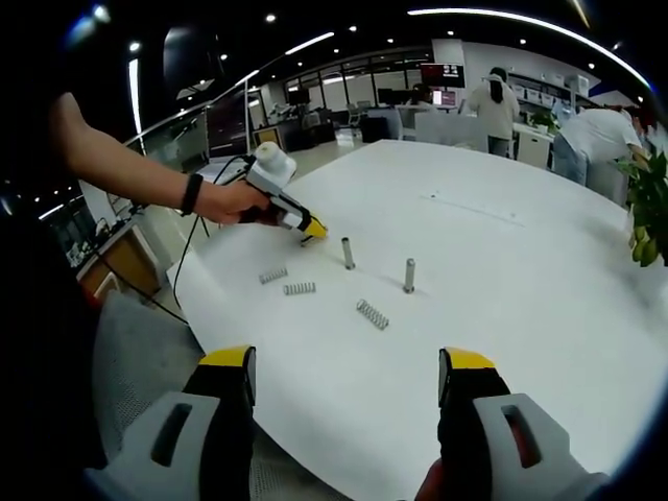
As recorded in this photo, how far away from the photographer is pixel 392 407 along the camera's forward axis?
0.631ft

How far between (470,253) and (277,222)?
346 millimetres

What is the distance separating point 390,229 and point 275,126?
5039 millimetres

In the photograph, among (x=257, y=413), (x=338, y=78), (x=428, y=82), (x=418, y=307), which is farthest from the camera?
(x=338, y=78)

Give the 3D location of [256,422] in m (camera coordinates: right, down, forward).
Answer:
(-0.102, 0.198, 0.191)

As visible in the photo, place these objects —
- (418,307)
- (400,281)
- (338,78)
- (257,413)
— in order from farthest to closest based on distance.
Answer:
(338,78) > (400,281) > (418,307) > (257,413)

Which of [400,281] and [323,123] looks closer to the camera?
[400,281]

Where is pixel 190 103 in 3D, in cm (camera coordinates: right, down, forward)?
(-403.6, -401.0, 375.9)

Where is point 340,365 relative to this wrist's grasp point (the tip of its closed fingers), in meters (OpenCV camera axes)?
(-0.006, 0.072, 0.117)

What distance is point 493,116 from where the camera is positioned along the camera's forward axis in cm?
154.0

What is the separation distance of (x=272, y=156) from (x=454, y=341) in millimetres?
360

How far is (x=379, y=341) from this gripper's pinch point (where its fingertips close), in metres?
0.149

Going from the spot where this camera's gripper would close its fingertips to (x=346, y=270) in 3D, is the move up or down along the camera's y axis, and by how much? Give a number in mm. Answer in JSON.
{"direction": "up", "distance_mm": 35}

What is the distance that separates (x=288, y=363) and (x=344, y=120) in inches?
228.43

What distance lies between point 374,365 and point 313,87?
645.4 centimetres

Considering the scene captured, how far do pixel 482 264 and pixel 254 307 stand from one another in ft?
1.278

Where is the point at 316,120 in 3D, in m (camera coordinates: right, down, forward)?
(-0.624, -3.248, 4.616)

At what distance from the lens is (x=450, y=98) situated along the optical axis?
92.80 inches

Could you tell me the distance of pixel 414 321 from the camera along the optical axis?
27.2cm

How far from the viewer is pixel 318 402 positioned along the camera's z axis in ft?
0.687

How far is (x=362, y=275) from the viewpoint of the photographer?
1.163 feet

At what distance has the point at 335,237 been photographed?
1.465 feet

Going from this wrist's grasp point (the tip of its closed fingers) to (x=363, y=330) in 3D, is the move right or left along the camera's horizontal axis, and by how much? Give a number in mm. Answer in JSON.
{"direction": "right", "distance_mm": 24}

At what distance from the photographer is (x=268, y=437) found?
0.180m

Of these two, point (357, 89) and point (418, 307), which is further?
point (357, 89)

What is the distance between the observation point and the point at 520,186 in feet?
1.706

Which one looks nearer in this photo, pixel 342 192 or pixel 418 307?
pixel 418 307
